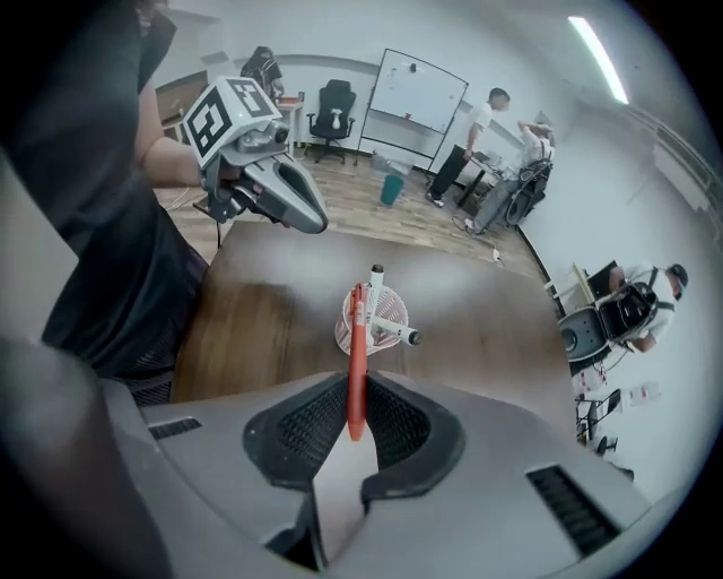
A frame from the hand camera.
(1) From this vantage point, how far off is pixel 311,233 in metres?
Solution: 0.19 m.
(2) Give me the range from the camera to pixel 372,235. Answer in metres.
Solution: 1.57 m.
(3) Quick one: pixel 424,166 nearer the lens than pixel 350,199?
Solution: No.
